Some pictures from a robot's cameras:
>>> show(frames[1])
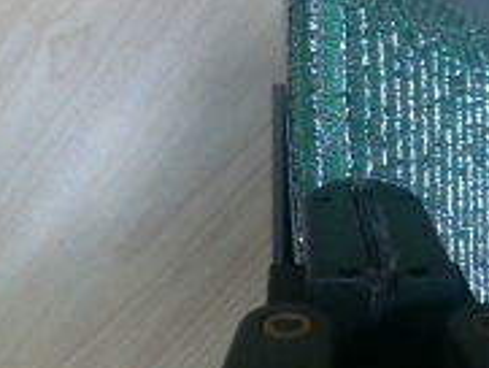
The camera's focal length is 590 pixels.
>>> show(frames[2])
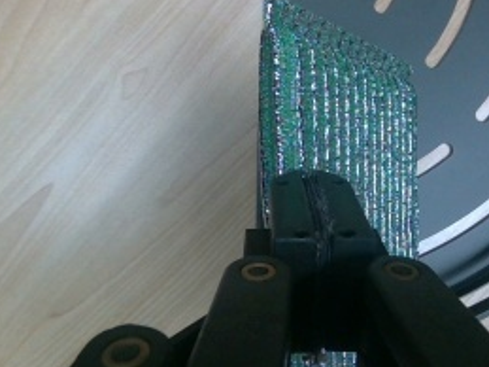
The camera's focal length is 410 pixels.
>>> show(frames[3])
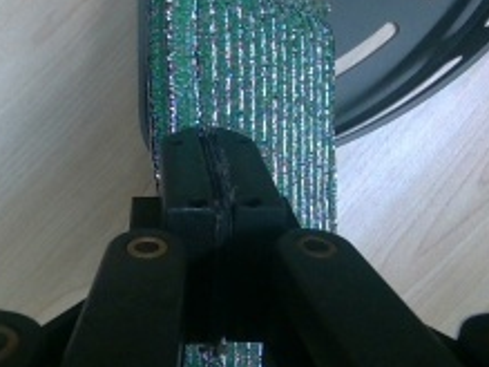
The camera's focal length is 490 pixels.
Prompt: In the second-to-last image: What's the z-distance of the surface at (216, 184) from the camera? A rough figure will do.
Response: 230 mm

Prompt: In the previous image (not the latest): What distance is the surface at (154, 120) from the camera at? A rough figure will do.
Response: 232 mm

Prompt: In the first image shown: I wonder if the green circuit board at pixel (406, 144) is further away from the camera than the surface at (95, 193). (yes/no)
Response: no

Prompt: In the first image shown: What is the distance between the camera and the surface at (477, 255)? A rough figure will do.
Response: 154 mm

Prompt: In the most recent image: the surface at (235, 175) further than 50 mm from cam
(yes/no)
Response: yes

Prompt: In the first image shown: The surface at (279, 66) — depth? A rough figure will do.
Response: 190 mm

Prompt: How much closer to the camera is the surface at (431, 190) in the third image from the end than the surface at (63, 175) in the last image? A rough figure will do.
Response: 98 mm

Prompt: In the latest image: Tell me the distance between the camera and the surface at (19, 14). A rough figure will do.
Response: 230 mm

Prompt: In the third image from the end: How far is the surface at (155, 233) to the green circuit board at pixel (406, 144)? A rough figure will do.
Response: 96 mm

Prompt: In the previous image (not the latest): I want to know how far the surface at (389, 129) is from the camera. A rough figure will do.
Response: 159 mm

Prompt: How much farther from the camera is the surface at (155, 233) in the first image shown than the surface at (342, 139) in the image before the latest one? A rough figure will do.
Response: 57 mm

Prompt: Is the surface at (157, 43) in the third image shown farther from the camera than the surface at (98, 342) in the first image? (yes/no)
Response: no

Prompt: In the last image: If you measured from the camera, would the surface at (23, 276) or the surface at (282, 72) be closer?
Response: the surface at (282, 72)

